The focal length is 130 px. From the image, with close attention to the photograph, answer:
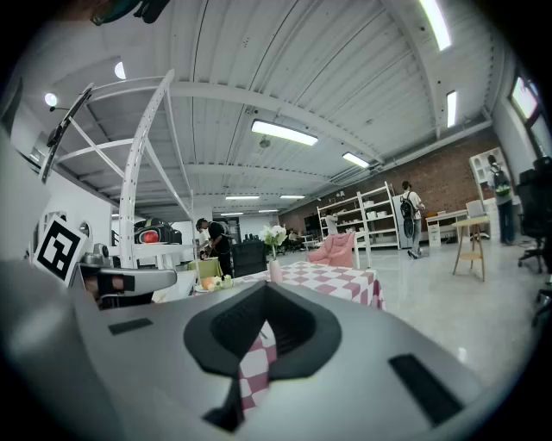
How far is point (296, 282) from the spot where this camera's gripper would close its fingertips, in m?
0.57

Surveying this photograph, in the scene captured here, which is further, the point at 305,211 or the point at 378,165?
the point at 305,211

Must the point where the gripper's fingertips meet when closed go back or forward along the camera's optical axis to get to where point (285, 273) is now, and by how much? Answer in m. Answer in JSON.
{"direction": "forward", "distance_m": 0.668}

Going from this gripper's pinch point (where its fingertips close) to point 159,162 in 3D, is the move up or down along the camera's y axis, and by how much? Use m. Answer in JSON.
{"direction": "up", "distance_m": 0.622}

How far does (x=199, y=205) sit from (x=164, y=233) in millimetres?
4817

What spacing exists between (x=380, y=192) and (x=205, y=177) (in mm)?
5411

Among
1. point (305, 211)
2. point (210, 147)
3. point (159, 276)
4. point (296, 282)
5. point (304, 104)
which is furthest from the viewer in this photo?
point (305, 211)

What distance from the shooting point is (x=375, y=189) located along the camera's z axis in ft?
11.16

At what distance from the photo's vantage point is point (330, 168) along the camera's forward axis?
153.65 inches

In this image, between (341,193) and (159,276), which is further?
(341,193)

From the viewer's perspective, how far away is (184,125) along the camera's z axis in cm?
161.0

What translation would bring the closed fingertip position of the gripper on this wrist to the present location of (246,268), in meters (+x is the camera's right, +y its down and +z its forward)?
(-0.306, 0.623, 1.622)

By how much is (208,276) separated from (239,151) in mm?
2746

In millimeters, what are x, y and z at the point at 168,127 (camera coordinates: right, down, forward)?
(-728, -676, 684)

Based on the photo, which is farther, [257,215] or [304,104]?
[257,215]

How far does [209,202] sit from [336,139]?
497.1 centimetres

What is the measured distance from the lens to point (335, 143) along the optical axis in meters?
2.64

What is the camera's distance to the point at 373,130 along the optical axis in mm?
2108

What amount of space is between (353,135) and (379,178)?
7.280 feet

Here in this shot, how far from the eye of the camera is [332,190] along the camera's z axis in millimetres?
4954

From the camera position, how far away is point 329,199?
16.549 ft

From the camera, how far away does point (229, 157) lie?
9.051 ft

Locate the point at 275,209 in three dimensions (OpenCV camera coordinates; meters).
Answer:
(0.318, -0.474, 6.151)

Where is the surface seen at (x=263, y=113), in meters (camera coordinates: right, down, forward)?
(-0.083, -1.689, 1.723)

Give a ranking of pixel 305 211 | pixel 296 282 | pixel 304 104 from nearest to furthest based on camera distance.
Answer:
pixel 296 282 < pixel 304 104 < pixel 305 211

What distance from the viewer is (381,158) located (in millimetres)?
3203

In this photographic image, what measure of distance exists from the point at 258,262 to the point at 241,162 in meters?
2.44
